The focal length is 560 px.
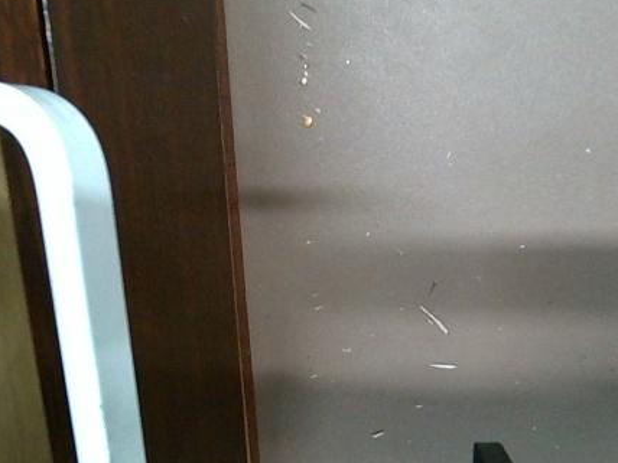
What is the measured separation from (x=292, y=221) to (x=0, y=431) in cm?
14.6

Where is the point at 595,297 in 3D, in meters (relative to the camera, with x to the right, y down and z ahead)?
(0.118, 0.027, 0.220)

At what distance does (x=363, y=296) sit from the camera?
0.811ft

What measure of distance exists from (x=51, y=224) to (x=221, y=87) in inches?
5.75

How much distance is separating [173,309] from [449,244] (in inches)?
4.48

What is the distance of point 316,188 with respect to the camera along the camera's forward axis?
0.24 metres

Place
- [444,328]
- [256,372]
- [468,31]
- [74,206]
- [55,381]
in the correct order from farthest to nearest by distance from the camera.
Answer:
1. [256,372]
2. [444,328]
3. [468,31]
4. [55,381]
5. [74,206]

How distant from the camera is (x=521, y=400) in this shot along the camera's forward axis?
23.6 cm

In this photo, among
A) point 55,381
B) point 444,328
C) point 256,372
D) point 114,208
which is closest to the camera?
point 55,381

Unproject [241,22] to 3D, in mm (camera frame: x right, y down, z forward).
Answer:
(-28, -88, 241)

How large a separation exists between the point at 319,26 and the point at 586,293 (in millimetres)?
155

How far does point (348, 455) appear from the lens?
0.861 feet

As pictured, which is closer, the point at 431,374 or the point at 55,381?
the point at 55,381

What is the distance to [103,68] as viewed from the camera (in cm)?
16.7

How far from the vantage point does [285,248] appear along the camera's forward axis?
253mm

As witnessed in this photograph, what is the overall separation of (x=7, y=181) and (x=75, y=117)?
0.03 m

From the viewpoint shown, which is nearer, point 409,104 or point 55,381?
point 55,381

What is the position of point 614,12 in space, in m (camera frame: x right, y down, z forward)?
(0.114, -0.082, 0.202)

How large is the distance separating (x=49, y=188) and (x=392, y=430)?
197mm

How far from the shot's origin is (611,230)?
215 millimetres

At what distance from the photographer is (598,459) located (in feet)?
0.76

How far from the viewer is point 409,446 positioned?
254mm

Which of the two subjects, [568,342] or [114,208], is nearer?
[114,208]
